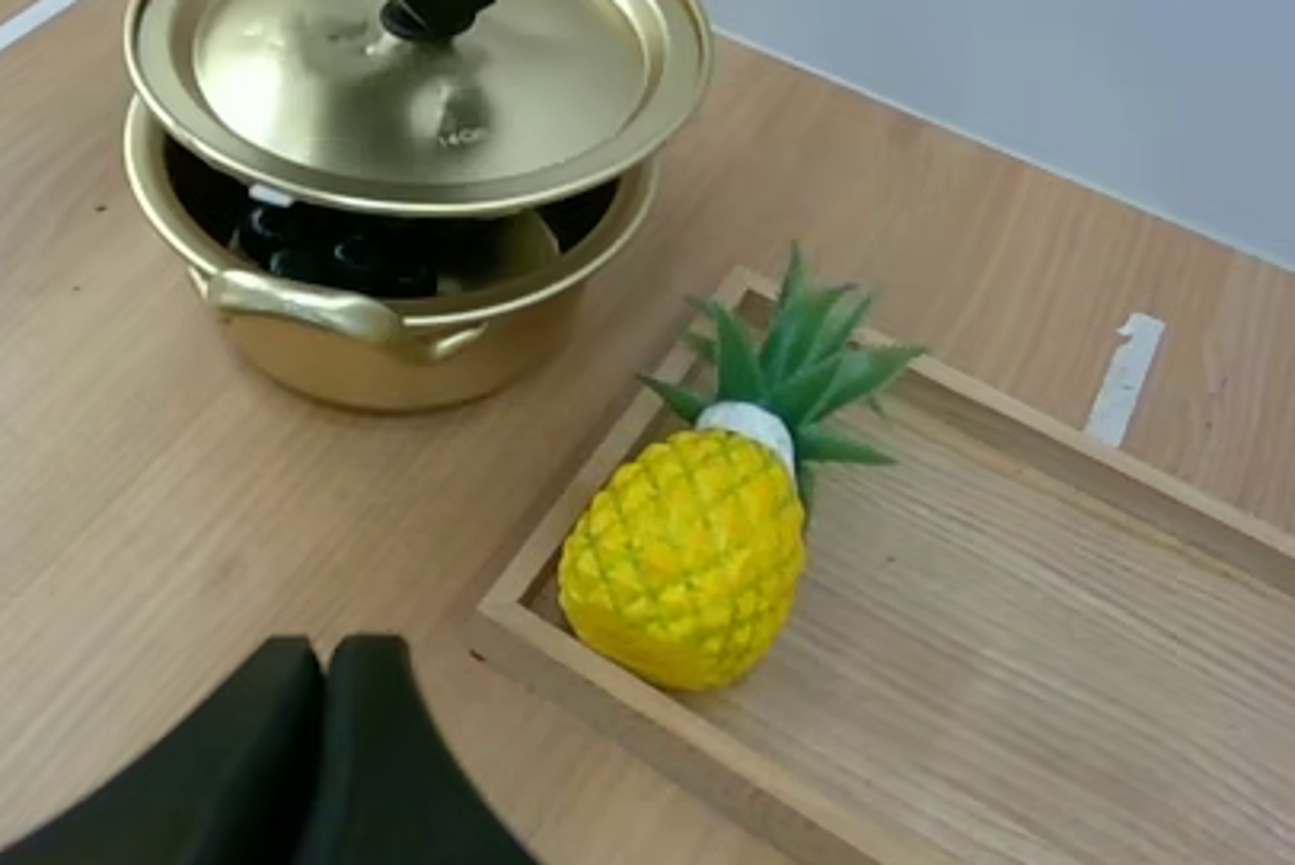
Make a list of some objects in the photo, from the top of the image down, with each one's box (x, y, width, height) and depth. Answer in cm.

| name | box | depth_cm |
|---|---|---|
| gold metal pot | [124, 102, 533, 310] | 36.3 |
| yellow toy pineapple | [558, 252, 364, 437] | 29.7 |

